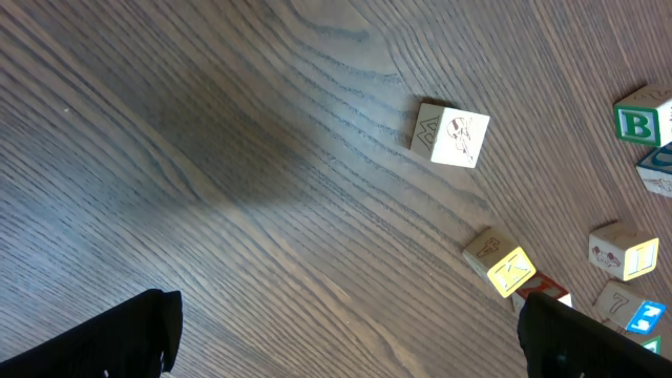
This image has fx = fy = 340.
Reading the photo row by row from the bottom, which of the yellow-faced cube at (496, 256) or the white cube at (448, 135) would you reach first?
Answer: the yellow-faced cube
Suppose the gripper grabbed at its current spot and missed the yellow-faced cube at (496, 256); from the camera's view, was the miss to the right or left of the yellow-faced cube at (496, 256)?
Answer: left
Would you be wrong to say the yellow-faced cube at (496, 256) is in neither the centre nor the right of the picture?
Answer: yes
If you cropped rows off the top of the photo one at a time, which of the white cube at (448, 135) or the yellow-faced cube at (496, 256) would disappear first?
Answer: the white cube
